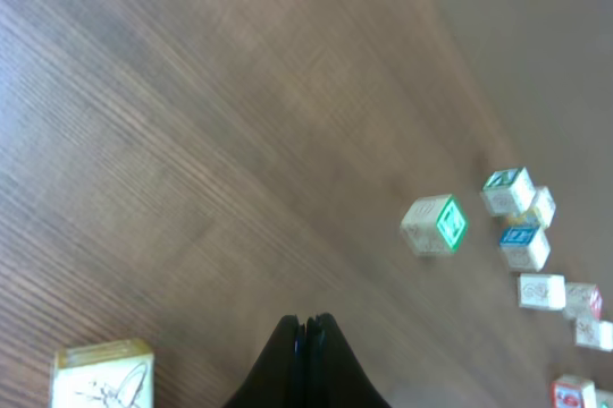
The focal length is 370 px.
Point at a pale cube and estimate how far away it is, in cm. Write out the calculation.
Location: (434, 227)
Edges: (401, 224), (467, 224)
Apparent size = 467 - 401 = 66 px
Real size ≈ 4.7 cm
Distance = focal length * real size / apparent size = 370 * 4.7 / 66 = 26.3 cm
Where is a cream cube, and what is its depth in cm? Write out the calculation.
Location: (509, 192)
Edges: (483, 197), (534, 187)
Apparent size = sqrt((534 - 483)^2 + (197 - 187)^2) = 52 px
Real size ≈ 4.6 cm
Distance = focal length * real size / apparent size = 370 * 4.6 / 52 = 32.7 cm
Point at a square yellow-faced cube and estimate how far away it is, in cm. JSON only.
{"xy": [102, 372], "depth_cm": 12.2}
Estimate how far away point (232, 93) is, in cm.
19.9
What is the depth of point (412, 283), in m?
0.270
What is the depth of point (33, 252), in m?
0.139
